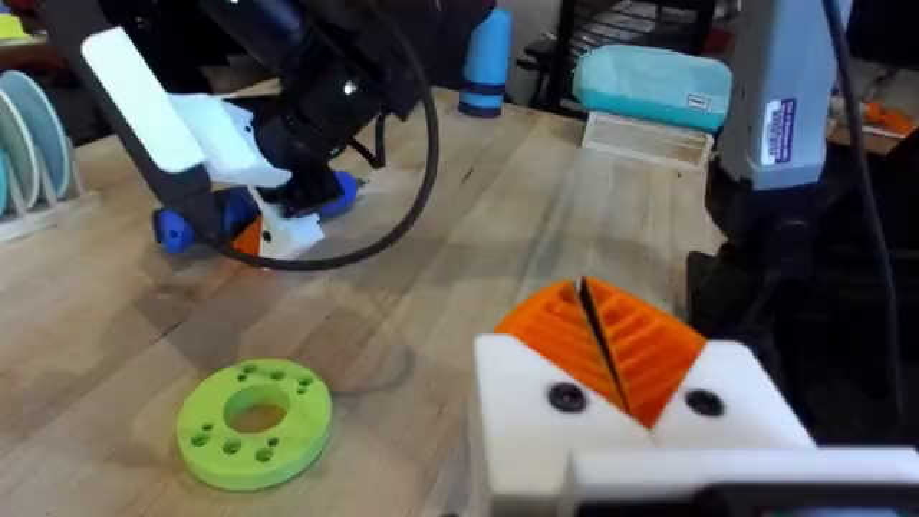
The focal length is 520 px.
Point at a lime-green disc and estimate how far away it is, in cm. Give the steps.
Location: (237, 460)
Edge pixels: (177, 425), (329, 425)
Size in pixels = 329 - 177 = 152 px
Physical size ≈ 8.7 cm
Distance from the camera = focal length · physical size / size in pixels = 520 · 8.7 / 152 = 29.8 cm
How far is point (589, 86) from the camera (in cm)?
79.8
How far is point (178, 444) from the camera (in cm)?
31.6
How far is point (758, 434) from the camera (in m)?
0.106
